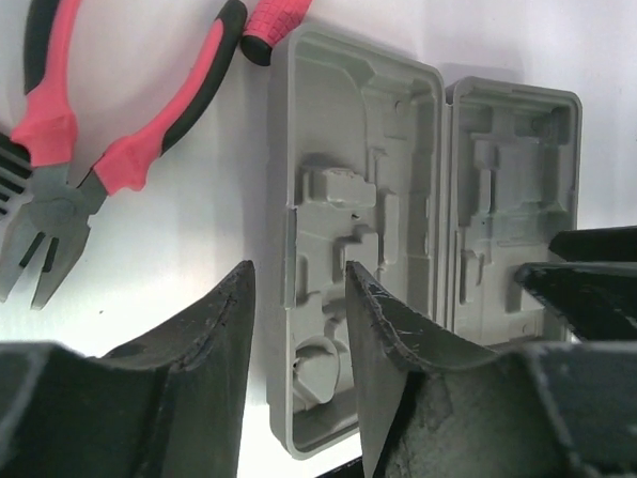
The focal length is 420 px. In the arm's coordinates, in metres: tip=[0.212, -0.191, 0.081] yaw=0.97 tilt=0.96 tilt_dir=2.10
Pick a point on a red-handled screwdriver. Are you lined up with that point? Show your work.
Red-handled screwdriver: at (282, 8)
Where the gripper would land if lowered straight down: (226, 254)
Offset right in the picture ≈ 0.021 m
Offset up in the picture ≈ 0.119 m
Picture right, in the arm's axes = (cos(yaw), sin(yaw)) = (cos(0.97), sin(0.97)) = (0.565, 0.825)
Picture up, in the arm's axes = (-sin(yaw), cos(yaw)) = (-0.825, 0.565)
Move = offset right × picture right + offset up × picture up = 0.021 × (0.565, 0.825) + 0.119 × (-0.825, 0.565) = (-0.086, 0.085) m
Goal = tip + move = (0.212, -0.191) + (-0.086, 0.085) = (0.126, -0.106) m
Distance to move = √((-0.086)² + 0.085²) = 0.121 m
Lined up (within 0.02 m)? 0.121 ≥ 0.02, so no
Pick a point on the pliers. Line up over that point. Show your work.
Pliers: at (53, 220)
Where the gripper would land if lowered straight down: (226, 254)
Offset right in the picture ≈ -0.075 m
Offset up in the picture ≈ 0.020 m
Picture right, in the arm's axes = (cos(yaw), sin(yaw)) = (cos(0.97), sin(0.97)) = (0.565, 0.825)
Picture up, in the arm's axes = (-sin(yaw), cos(yaw)) = (-0.825, 0.565)
Move = offset right × picture right + offset up × picture up = -0.075 × (0.565, 0.825) + 0.020 × (-0.825, 0.565) = (-0.059, -0.051) m
Goal = tip + move = (0.212, -0.191) + (-0.059, -0.051) = (0.153, -0.242) m
Distance to move = √((-0.059)² + (-0.051)²) = 0.078 m
Lined up before the move (within 0.02 m)? 0.078 ≥ 0.02, so no
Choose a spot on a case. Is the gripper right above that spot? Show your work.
Case: at (410, 178)
Where the gripper would land if lowered straight down: (226, 254)
Offset right in the picture ≈ 0.113 m
Offset up in the picture ≈ 0.041 m
Picture right, in the arm's axes = (cos(yaw), sin(yaw)) = (cos(0.97), sin(0.97)) = (0.565, 0.825)
Picture up, in the arm's axes = (-sin(yaw), cos(yaw)) = (-0.825, 0.565)
Move = offset right × picture right + offset up × picture up = 0.113 × (0.565, 0.825) + 0.041 × (-0.825, 0.565) = (0.030, 0.116) m
Goal = tip + move = (0.212, -0.191) + (0.030, 0.116) = (0.242, -0.075) m
Distance to move = √(0.030² + 0.116²) = 0.120 m
Lined up (within 0.02 m)? 0.120 ≥ 0.02, so no
